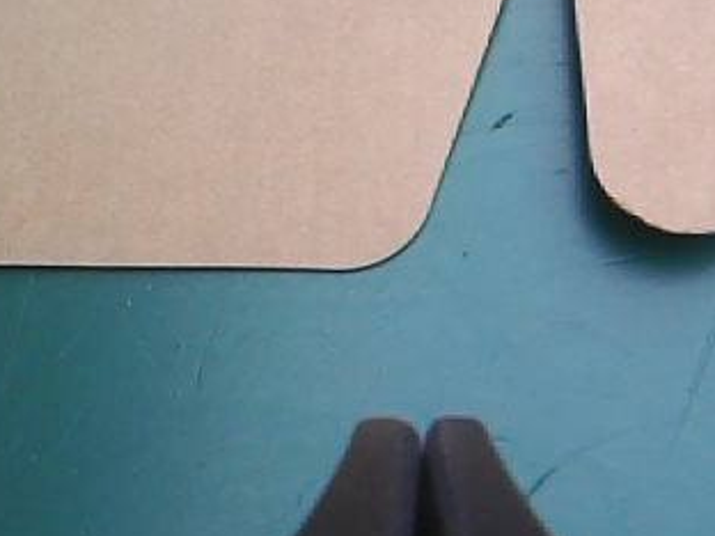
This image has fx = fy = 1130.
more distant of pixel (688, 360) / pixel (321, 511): pixel (688, 360)
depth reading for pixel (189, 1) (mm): 245
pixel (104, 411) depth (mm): 228
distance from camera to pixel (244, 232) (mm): 232
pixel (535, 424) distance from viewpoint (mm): 220
